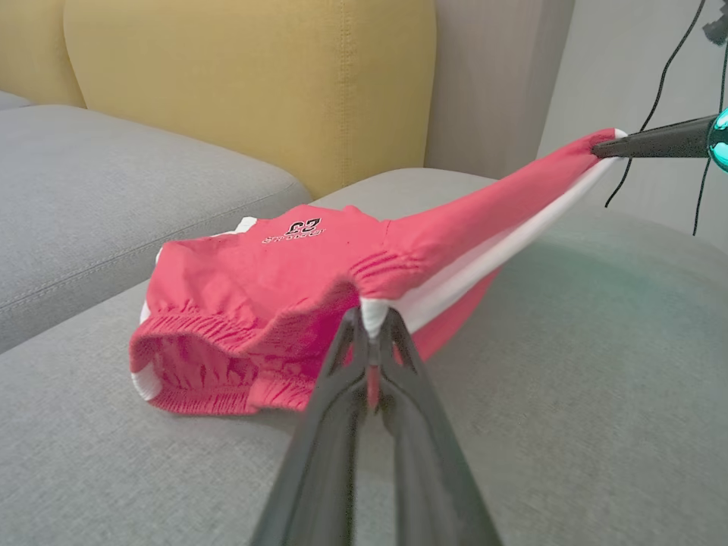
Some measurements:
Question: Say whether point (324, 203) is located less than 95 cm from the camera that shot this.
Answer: yes

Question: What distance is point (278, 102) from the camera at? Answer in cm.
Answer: 67.7 cm

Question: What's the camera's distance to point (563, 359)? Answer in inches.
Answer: 9.6 in

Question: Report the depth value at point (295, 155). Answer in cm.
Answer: 70.2 cm

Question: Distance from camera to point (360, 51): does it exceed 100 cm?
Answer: no

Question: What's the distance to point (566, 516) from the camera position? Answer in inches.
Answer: 6.6 in

